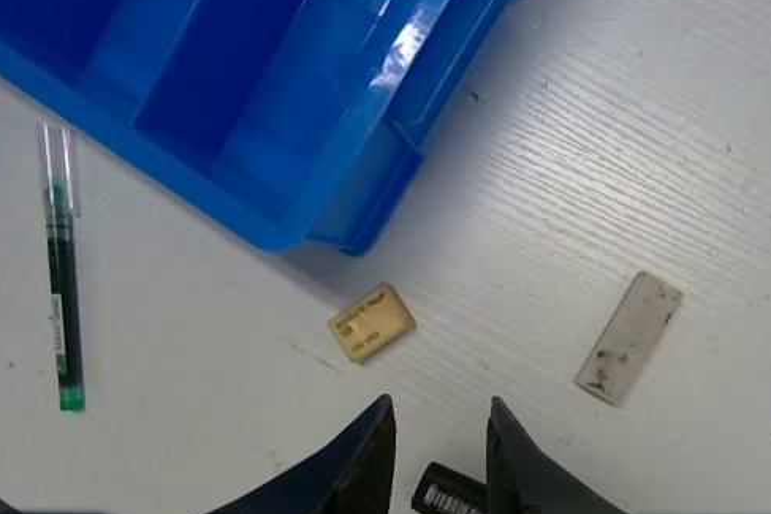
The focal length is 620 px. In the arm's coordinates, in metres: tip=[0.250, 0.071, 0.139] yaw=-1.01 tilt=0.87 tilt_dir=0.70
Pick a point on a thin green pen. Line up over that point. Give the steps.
Thin green pen: at (56, 138)
Spot straight below the gripper: (499, 369)
Error right in the picture ≈ -0.221 m
Error up in the picture ≈ 0.112 m
Picture right, in the arm's axes = (cos(yaw), sin(yaw)) = (cos(-1.01), sin(-1.01)) = (0.532, -0.847)
Picture up, in the arm's axes = (-sin(yaw), cos(yaw)) = (0.847, 0.532)
Move = error right × picture right + error up × picture up = -0.221 × (0.532, -0.847) + 0.112 × (0.847, 0.532) = (-0.023, 0.247) m
New position = tip + move = (0.250, 0.071) + (-0.023, 0.247) = (0.227, 0.318) m
Distance to move = √((-0.023)² + 0.247²) = 0.248 m
Lined up already (within 0.02 m)? 0.248 ≥ 0.02, so no
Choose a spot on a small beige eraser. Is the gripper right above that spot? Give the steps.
Small beige eraser: at (379, 317)
Spot straight below the gripper: (499, 369)
Error right in the picture ≈ -0.052 m
Error up in the picture ≈ 0.023 m
Picture right, in the arm's axes = (cos(yaw), sin(yaw)) = (cos(-1.01), sin(-1.01)) = (0.532, -0.847)
Picture up, in the arm's axes = (-sin(yaw), cos(yaw)) = (0.847, 0.532)
Move = error right × picture right + error up × picture up = -0.052 × (0.532, -0.847) + 0.023 × (0.847, 0.532) = (-0.008, 0.056) m
New position = tip + move = (0.250, 0.071) + (-0.008, 0.056) = (0.242, 0.127) m
Distance to move = √((-0.008)² + 0.056²) = 0.057 m
Lined up (within 0.02 m)? 0.057 ≥ 0.02, so no
